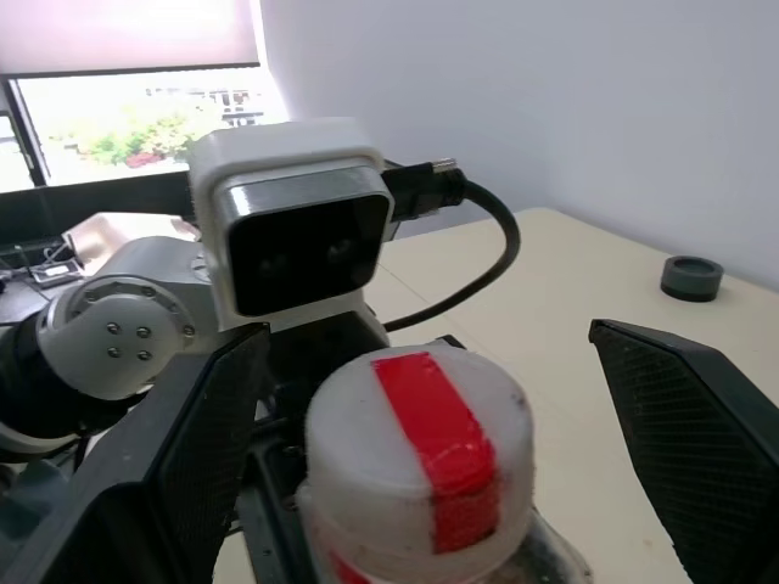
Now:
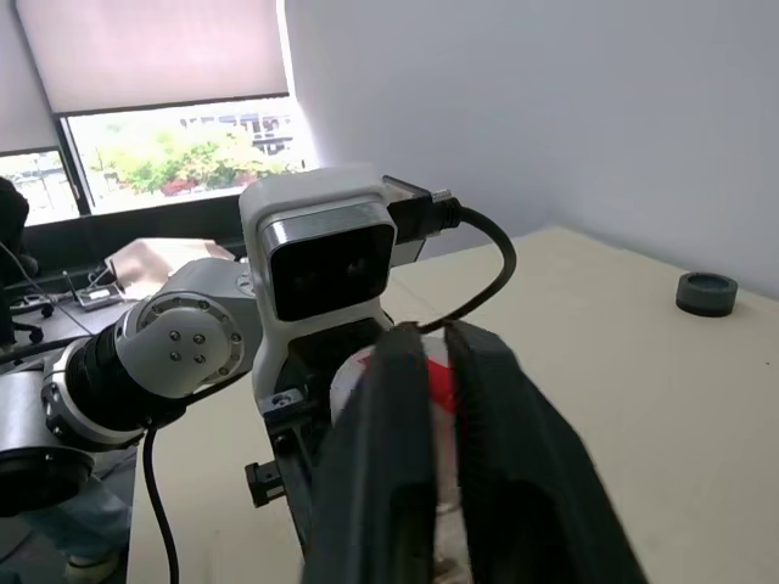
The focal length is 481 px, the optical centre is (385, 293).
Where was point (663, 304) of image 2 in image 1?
[648, 289]
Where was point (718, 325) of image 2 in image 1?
[702, 310]
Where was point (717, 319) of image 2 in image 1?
[701, 304]
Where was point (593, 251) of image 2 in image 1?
[575, 232]
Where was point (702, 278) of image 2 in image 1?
[688, 262]
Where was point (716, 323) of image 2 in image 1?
[700, 308]
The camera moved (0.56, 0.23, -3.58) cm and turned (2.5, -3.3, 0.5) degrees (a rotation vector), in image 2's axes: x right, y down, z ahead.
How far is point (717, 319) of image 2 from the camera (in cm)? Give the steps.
In image 1: (701, 304)
Lens distortion: small
Without the rotation = (701, 304) rotated by (-2.5, 3.3, -0.5) degrees = (743, 323)
Parallax in x = 743 - 717 = 26 px
Pixels from centre = 743 - 385 = 358 px
Depth = (focal length · move right - pixels from centre · move ahead) / parallax = (481 · 0.56 - 358 · (-3.58)) / 26 = (269.36 - (-1281.64)) / 26 = 1551 / 26 = 59.7 cm
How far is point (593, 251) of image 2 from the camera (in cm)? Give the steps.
In image 1: (575, 232)
Lens distortion: small
Without the rotation = (575, 232) rotated by (-2.5, 3.3, -0.5) degrees = (606, 250)
Parallax in x = 606 - 593 = 13 px
Pixels from centre = 606 - 385 = 221 px
Depth = (focal length · move right - pixels from centre · move ahead) / parallax = (481 · 0.56 - 221 · (-3.58)) / 13 = (269.36 - (-791.18)) / 13 = 1060.54 / 13 = 81.6 cm
